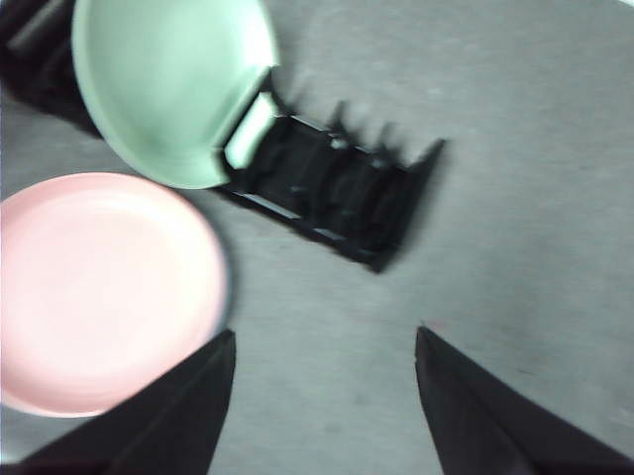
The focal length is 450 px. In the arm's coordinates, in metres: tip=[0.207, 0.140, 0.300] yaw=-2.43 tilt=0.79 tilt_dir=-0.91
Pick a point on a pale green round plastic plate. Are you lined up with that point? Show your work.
Pale green round plastic plate: at (168, 69)
Spot straight below the gripper: (306, 406)
Error right in the image ~ -0.125 m
Error up in the image ~ 0.261 m
Image right, in the arm's axes = (cos(yaw), sin(yaw)) = (cos(-2.43), sin(-2.43)) = (-0.757, -0.653)
Image up, in the arm's axes = (-sin(yaw), cos(yaw)) = (0.653, -0.757)
Move = error right * image right + error up * image up = -0.125 * (-0.757, -0.653) + 0.261 * (0.653, -0.757) = (0.265, -0.116) m
Goal = tip + move = (0.207, 0.140) + (0.265, -0.116) = (0.472, 0.024) m
Length of the move = sqrt(0.265**2 + (-0.116)**2) = 0.289 m
Lined up (within 0.02 m)? 0.289 >= 0.02, so no
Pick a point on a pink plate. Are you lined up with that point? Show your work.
Pink plate: at (115, 281)
Spot straight below the gripper: (306, 406)
Error right in the image ~ -0.169 m
Error up in the image ~ 0.100 m
Image right, in the arm's axes = (cos(yaw), sin(yaw)) = (cos(-2.43), sin(-2.43)) = (-0.757, -0.653)
Image up, in the arm's axes = (-sin(yaw), cos(yaw)) = (0.653, -0.757)
Move = error right * image right + error up * image up = -0.169 * (-0.757, -0.653) + 0.100 * (0.653, -0.757) = (0.193, 0.035) m
Goal = tip + move = (0.207, 0.140) + (0.193, 0.035) = (0.400, 0.175) m
Length of the move = sqrt(0.193**2 + 0.035**2) = 0.196 m
Lined up (within 0.02 m)? 0.196 >= 0.02, so no
